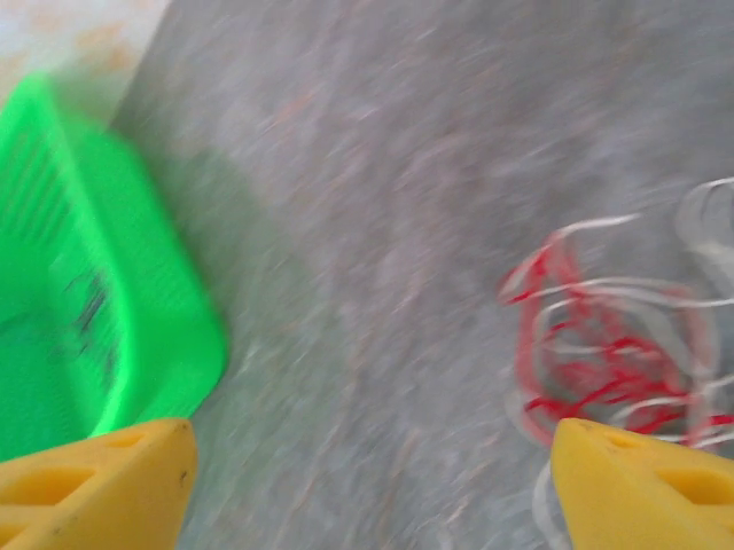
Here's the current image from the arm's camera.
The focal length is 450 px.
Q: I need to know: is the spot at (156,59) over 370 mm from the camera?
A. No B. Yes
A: B.
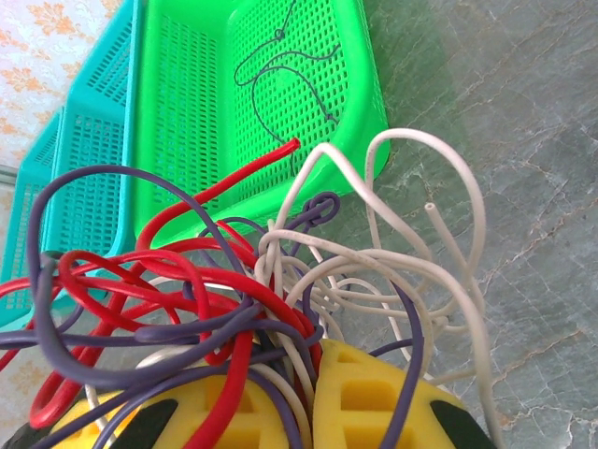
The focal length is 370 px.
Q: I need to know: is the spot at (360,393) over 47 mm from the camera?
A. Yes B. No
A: A.
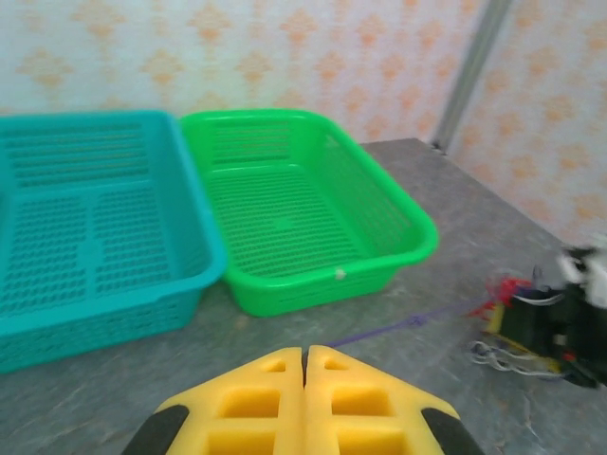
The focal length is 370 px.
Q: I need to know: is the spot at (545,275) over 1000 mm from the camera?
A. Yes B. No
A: B.
